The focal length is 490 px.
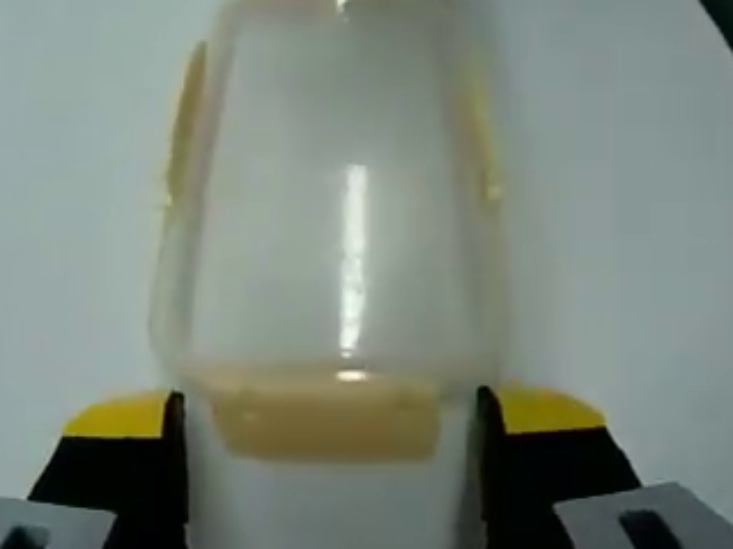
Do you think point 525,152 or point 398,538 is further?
point 525,152

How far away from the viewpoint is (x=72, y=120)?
0.588 ft

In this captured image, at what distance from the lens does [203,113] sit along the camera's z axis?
18.1cm

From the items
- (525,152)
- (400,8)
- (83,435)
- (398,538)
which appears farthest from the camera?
(400,8)

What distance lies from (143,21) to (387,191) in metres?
0.156

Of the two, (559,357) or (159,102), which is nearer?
(559,357)

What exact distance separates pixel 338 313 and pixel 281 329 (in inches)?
0.74

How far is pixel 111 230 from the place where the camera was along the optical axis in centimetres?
16.2

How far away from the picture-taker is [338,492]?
13.5cm

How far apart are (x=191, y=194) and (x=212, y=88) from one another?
51 millimetres

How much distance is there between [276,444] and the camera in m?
0.135

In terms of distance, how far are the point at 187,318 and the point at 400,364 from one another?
0.069m

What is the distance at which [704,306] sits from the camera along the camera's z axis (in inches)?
6.04

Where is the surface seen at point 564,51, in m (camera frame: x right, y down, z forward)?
(0.094, -0.098, 0.195)

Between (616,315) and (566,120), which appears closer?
(616,315)

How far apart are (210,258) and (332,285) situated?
0.139 ft

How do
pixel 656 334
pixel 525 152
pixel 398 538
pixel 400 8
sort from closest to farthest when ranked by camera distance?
1. pixel 398 538
2. pixel 656 334
3. pixel 525 152
4. pixel 400 8

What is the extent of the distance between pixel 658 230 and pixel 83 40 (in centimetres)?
28.0

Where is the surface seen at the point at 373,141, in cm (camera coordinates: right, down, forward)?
(0.3, -4.9, 17.6)

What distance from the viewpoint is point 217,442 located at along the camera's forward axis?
139 mm

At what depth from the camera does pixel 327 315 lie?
0.505ft

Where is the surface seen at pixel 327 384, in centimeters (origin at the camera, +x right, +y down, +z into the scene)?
(-1.1, 3.3, 14.0)

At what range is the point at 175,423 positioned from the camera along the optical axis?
9.7 centimetres
